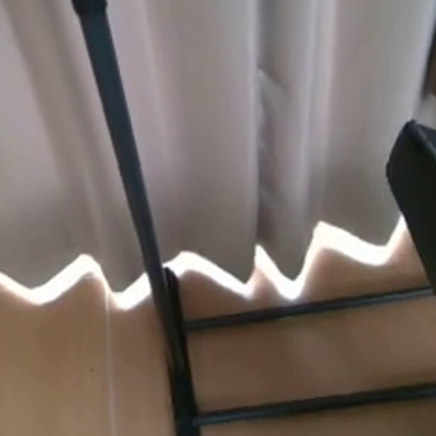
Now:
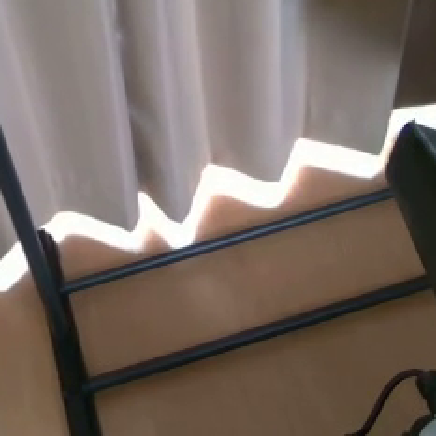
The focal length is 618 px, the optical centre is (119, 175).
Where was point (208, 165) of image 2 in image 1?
[321, 223]
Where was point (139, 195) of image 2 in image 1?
[256, 247]
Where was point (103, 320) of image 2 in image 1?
[215, 361]
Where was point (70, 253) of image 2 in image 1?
[189, 291]
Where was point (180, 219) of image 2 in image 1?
[293, 277]
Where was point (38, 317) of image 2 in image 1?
[158, 346]
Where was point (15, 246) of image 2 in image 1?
[143, 275]
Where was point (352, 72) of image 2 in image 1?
out of view
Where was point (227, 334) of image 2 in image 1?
[322, 392]
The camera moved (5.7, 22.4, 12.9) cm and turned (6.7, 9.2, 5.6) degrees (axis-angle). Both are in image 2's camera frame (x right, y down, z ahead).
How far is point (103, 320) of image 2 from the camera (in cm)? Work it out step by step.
Same point in image 1: (215, 361)
Lens distortion: small
Corrected for the turn = (215, 361) rotated by (-6.7, -9.2, -5.6) degrees = (139, 434)
Parallax in y = 434 - 320 = 114 px
Pixels from centre = 434 - 175 = 259 px
Depth = (focal length * move down - pixels from centre * move ahead) / parallax = (618 * 22.4 - 259 * 12.9) / 114 = (13843.2 - 3341.1) / 114 = 10502.1 / 114 = 92.1 cm
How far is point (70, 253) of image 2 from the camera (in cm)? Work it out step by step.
Same point in image 1: (189, 291)
Lens distortion: small
Corrected for the turn = (189, 291) rotated by (-6.7, -9.2, -5.6) degrees = (105, 364)
Parallax in y = 364 - 253 = 111 px
Pixels from centre = 364 - 175 = 189 px
Depth = (focal length * move down - pixels from centre * move ahead) / parallax = (618 * 22.4 - 189 * 12.9) / 111 = (13843.2 - 2438.1) / 111 = 11405.1 / 111 = 102.7 cm
